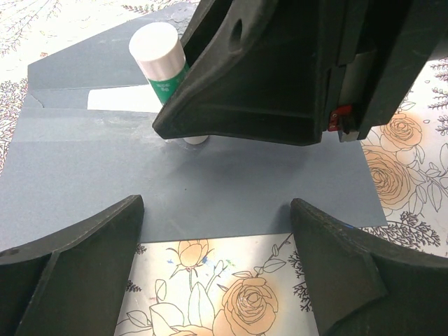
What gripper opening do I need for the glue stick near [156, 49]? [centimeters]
1.9 cm

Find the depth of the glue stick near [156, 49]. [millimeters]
105 mm

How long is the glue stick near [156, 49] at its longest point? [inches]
1.0 in

